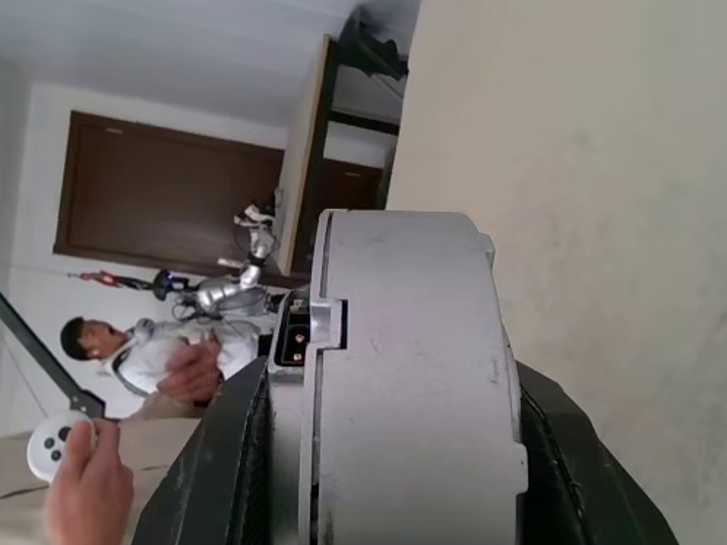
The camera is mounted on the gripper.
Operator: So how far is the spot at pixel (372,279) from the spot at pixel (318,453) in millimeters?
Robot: ~26 millimeters
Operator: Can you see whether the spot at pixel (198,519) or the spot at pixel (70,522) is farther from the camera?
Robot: I'd go with the spot at pixel (70,522).
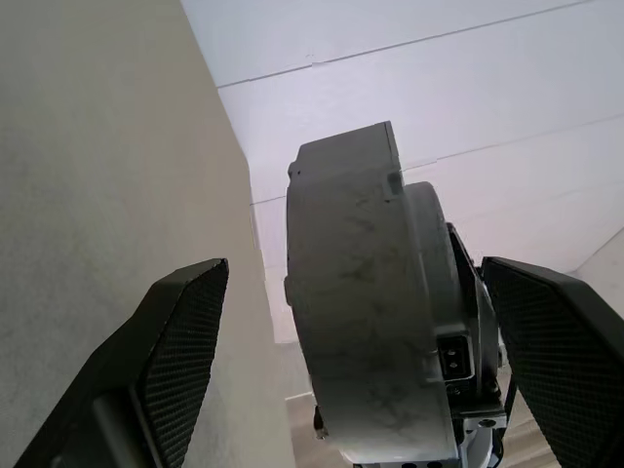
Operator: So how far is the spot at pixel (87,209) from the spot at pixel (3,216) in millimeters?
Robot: ~58 millimeters
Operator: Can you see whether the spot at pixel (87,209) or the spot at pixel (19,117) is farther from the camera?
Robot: I'd go with the spot at pixel (87,209).
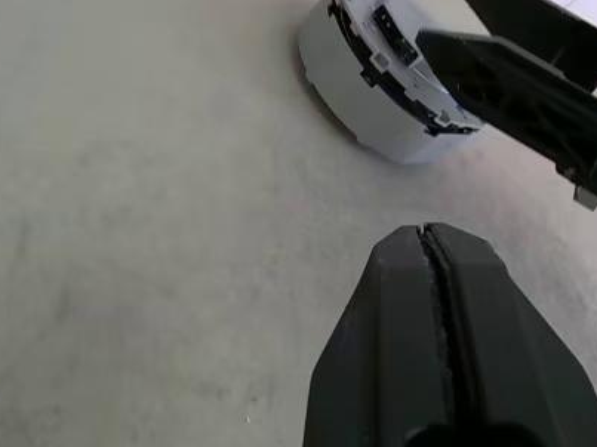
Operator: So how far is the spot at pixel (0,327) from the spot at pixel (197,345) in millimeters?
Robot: ~45 millimeters
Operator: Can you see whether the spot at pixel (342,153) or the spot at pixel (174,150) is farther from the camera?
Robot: I'd go with the spot at pixel (342,153).
